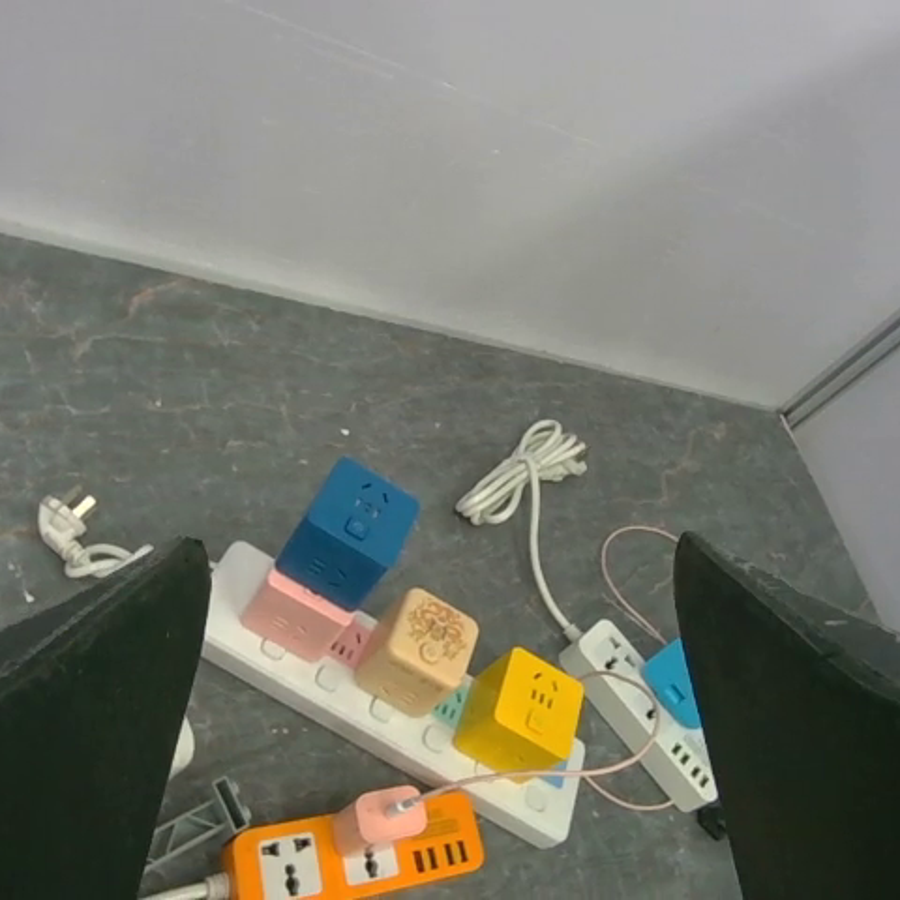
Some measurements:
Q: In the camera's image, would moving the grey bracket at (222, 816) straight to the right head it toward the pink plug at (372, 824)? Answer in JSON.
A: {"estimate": "yes"}
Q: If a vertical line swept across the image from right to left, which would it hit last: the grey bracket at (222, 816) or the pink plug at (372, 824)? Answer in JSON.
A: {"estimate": "the grey bracket"}
